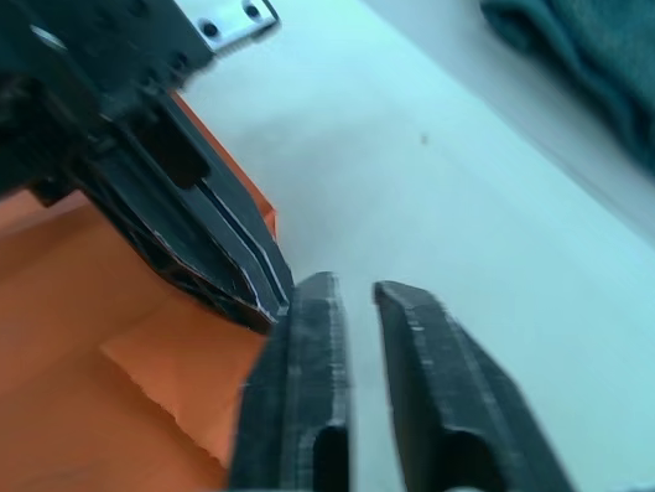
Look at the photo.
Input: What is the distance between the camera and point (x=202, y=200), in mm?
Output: about 129 mm
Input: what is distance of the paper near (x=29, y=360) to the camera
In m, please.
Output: about 0.154 m
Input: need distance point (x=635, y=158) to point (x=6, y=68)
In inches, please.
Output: about 11.9 in
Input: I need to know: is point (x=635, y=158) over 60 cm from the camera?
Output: no
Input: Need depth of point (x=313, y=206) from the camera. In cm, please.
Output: about 19.0 cm
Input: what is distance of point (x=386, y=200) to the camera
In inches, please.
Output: about 8.0 in
